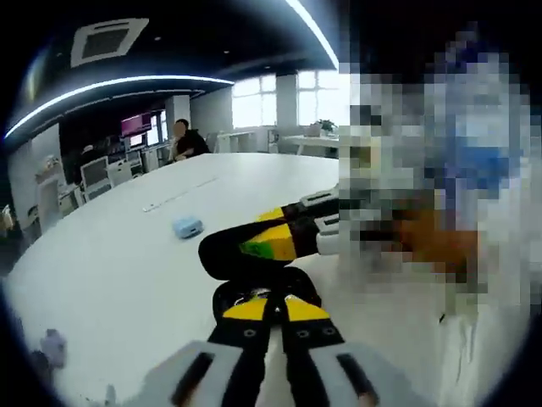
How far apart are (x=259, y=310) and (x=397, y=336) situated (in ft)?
0.460

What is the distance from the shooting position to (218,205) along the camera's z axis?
0.376 metres

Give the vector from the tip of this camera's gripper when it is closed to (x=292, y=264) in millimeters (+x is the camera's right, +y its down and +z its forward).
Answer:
(25, 11, 91)

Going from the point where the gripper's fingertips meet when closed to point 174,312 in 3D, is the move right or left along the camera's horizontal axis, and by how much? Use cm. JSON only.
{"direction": "left", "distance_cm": 10.6}

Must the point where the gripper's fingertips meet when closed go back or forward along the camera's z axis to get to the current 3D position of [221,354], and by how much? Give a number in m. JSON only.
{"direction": "back", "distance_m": 0.073}

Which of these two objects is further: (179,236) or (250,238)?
(179,236)

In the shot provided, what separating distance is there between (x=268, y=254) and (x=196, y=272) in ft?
0.388

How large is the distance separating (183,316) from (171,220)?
0.235 m

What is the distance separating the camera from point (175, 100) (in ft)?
13.592

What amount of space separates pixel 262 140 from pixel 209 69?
2486mm

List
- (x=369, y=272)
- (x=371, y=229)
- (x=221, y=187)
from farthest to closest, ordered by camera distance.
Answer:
1. (x=221, y=187)
2. (x=369, y=272)
3. (x=371, y=229)

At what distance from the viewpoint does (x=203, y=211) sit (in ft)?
1.164

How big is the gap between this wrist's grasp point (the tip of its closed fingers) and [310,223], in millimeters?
58

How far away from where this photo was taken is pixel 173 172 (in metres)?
0.720

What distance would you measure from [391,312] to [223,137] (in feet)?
13.895

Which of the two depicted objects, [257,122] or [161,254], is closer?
[161,254]

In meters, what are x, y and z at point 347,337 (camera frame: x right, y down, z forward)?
(0.066, 0.110, 0.124)

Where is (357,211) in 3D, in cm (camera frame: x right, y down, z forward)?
(7.0, -0.3, 13.9)

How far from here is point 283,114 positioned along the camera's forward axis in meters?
4.194

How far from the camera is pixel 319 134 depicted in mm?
2389

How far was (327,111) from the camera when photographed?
3.744m

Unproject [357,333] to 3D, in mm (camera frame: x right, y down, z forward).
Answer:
(76, 109, 124)

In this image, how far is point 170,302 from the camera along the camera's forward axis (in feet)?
0.526

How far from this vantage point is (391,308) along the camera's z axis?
140 millimetres

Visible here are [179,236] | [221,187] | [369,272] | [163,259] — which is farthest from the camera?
[221,187]

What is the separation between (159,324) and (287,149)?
3223 mm

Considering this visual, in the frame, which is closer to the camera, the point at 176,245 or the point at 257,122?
the point at 176,245
